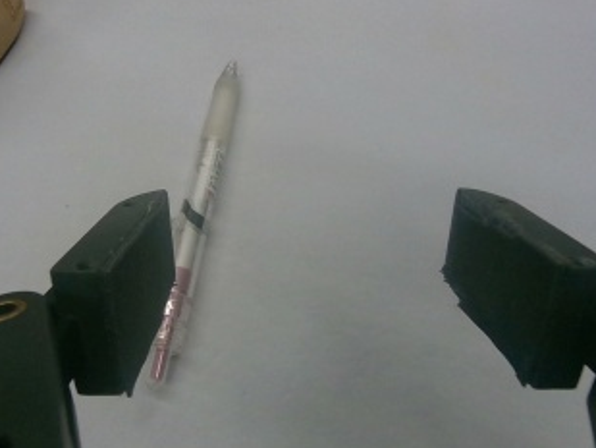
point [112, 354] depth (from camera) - 2.8in
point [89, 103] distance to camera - 7.7in
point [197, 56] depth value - 8.4in
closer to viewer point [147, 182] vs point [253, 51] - point [147, 182]
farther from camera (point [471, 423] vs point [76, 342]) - point [471, 423]
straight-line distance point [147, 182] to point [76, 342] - 4.4in
